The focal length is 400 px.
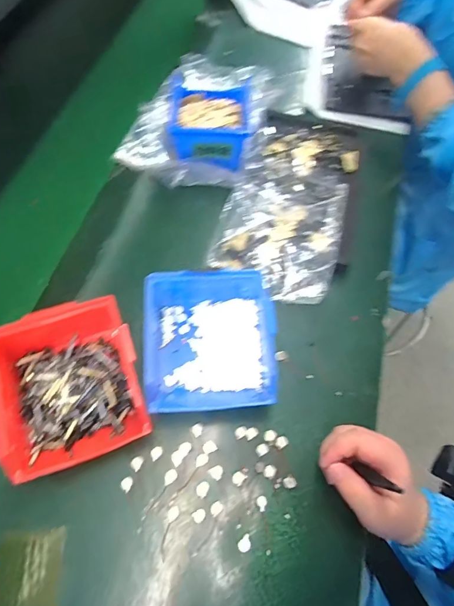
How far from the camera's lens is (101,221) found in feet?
1.67

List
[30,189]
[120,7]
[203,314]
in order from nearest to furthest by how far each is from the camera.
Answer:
[203,314], [30,189], [120,7]

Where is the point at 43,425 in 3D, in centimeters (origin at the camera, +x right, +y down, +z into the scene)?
(-17.8, 11.8, 39.1)

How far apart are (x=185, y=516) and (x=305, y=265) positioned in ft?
0.98

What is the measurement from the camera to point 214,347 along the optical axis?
444mm

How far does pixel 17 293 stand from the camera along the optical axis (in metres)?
0.46

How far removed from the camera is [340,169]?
0.55 meters

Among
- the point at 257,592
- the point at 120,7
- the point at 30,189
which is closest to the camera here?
the point at 257,592

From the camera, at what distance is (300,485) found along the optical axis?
0.38 m

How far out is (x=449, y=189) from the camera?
53.5cm

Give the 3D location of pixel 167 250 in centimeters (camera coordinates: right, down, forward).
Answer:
(-7.7, -6.8, 52.2)

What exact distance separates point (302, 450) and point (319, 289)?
0.591 ft

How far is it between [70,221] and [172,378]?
242 millimetres

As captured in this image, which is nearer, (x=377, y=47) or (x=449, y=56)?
(x=377, y=47)

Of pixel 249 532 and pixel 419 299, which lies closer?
pixel 249 532

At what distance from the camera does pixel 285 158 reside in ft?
1.80

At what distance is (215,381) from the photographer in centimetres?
42.6

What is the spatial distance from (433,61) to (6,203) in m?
0.57

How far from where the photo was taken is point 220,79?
2.100 ft

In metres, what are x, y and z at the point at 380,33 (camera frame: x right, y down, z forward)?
(0.211, -0.369, 0.544)

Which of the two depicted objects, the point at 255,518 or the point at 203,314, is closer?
the point at 255,518

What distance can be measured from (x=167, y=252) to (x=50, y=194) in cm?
16.4

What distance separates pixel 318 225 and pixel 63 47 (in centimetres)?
69.6
